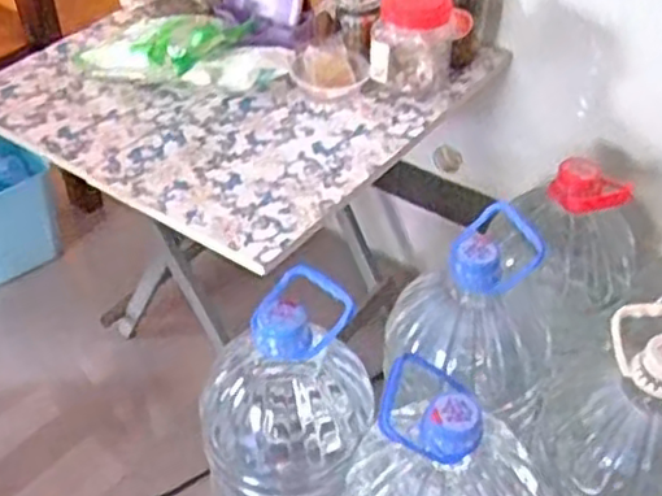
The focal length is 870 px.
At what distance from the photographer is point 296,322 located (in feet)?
3.345

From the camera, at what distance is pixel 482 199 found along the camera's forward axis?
1.500 m

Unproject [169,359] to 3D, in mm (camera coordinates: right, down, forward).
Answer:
(-320, 220, 1706)

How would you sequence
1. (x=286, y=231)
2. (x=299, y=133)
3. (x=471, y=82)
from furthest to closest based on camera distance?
(x=471, y=82) > (x=299, y=133) > (x=286, y=231)

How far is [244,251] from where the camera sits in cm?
98.6

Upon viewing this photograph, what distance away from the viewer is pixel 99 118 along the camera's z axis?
46.53 inches

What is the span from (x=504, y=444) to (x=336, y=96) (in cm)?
52.0

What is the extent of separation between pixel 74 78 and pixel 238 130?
27.4 centimetres

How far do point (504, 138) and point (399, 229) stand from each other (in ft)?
1.108

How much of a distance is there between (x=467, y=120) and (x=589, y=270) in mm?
323

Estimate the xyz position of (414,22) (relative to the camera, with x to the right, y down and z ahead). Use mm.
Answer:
(111, -299, 1156)

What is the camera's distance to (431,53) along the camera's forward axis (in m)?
1.182

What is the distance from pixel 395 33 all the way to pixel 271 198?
29.7cm

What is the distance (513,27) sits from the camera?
1285 millimetres

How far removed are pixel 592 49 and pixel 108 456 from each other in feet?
3.500

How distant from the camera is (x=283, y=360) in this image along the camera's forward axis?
3.336 ft

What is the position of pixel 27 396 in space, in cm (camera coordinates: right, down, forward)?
(-65.5, 32.1, 185.9)

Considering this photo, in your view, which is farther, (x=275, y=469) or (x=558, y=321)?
(x=558, y=321)

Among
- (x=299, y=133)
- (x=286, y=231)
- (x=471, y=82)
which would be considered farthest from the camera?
(x=471, y=82)

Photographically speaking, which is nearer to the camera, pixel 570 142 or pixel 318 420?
pixel 318 420

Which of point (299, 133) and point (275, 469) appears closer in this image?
point (275, 469)

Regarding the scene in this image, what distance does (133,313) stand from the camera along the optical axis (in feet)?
5.019

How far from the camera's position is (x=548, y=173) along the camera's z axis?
4.408ft
